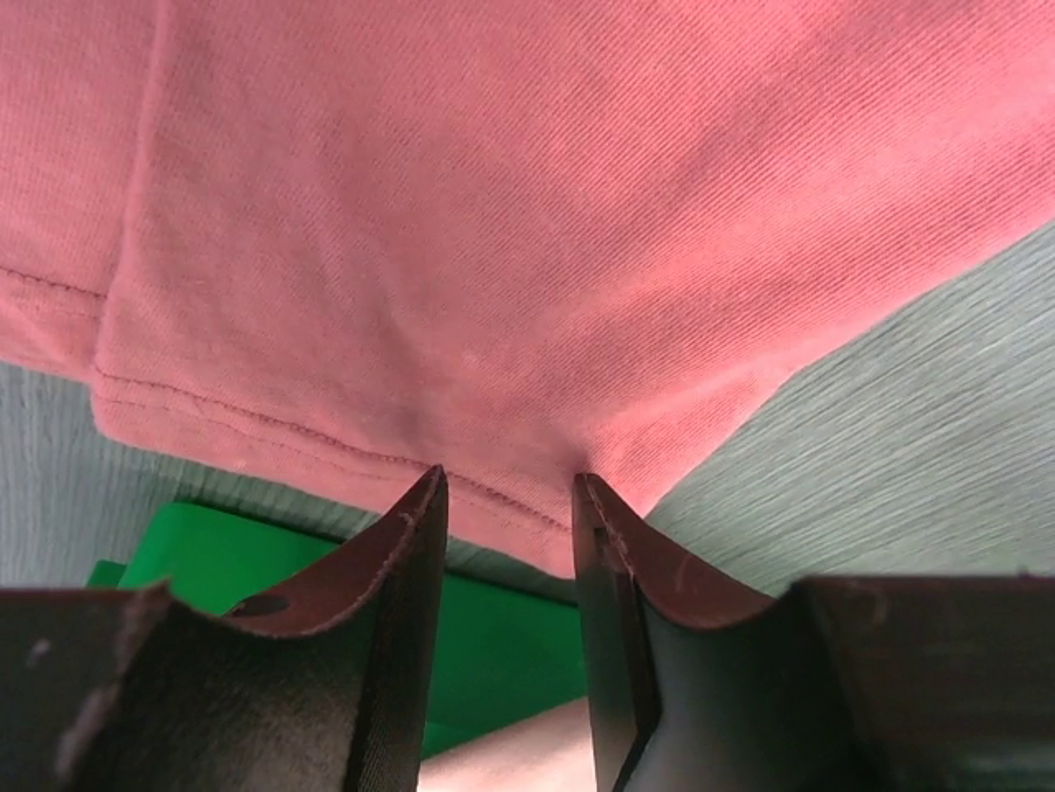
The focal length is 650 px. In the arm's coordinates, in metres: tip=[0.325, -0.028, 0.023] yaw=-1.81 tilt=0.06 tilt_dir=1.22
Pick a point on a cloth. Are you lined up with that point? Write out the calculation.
Cloth: pixel (335, 246)
Going straight down, the gripper lands at: (516, 455)
Offset right in the picture ≈ -0.031 m
Offset up in the picture ≈ 0.057 m
Picture right, in the arm's axes = (cos(yaw), sin(yaw)) = (cos(-1.81), sin(-1.81)) = (-0.237, -0.972)
Picture up, in the arm's axes = (-sin(yaw), cos(yaw)) = (0.972, -0.237)
Move = offset right × picture right + offset up × picture up = -0.031 × (-0.237, -0.972) + 0.057 × (0.972, -0.237) = (0.063, 0.017) m
New position = tip + move = (0.325, -0.028) + (0.063, 0.017) = (0.388, -0.011) m
Distance to move = √(0.063² + 0.017²) = 0.065 m
Lined up (within 0.02 m)? 0.065 ≥ 0.02, so no
